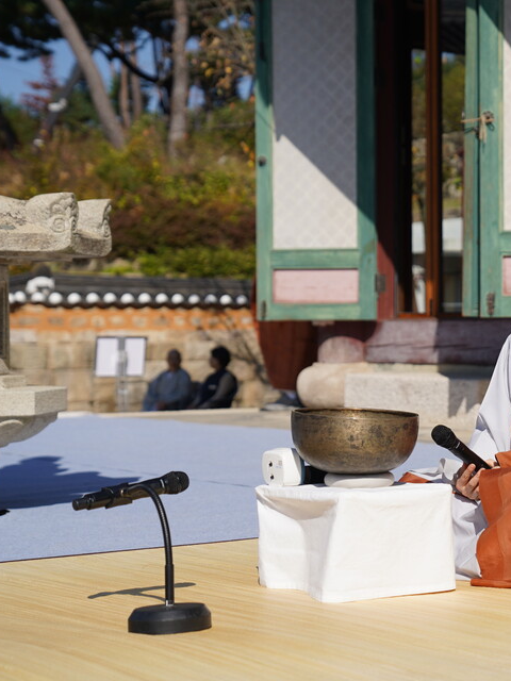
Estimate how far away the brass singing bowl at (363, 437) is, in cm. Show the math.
Edges: (291, 438), (417, 438)
True size across the line of sight ~ 37.5 cm
Apparent size = 417 - 291 = 126 px
Focal length ~ 1280 px
Distance = focal length * true size / apparent size = 1280 * 37.5 / 126 = 381.0 cm
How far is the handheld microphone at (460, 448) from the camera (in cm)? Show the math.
Edges: (434, 427), (480, 469)
True size across the line of sight ~ 19.3 cm
Apparent size = sqrt((480 - 434)**2 + (469 - 427)**2) = 62 px
Distance = focal length * true size / apparent size = 1280 * 19.3 / 62 = 398.5 cm
